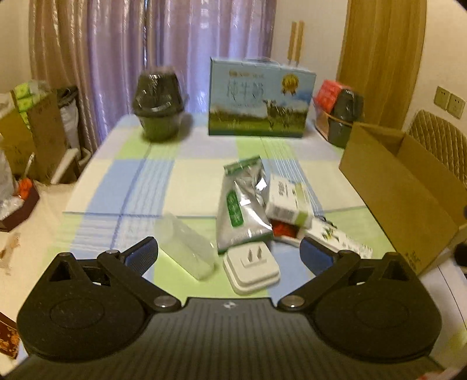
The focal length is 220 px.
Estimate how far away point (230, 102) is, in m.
0.522
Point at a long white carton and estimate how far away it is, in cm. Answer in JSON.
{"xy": [335, 237], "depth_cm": 30.5}
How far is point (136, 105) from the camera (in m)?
0.454
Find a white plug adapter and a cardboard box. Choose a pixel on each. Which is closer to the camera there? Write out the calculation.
White plug adapter: at (251, 268), depth ≈ 25.6 cm
Cardboard box: at (400, 187), depth ≈ 30.4 cm
Comparison: 25.6 < 30.4
Closer: white plug adapter
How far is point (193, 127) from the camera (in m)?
0.616
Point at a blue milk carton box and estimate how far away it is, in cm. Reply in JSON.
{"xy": [261, 97], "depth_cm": 52.3}
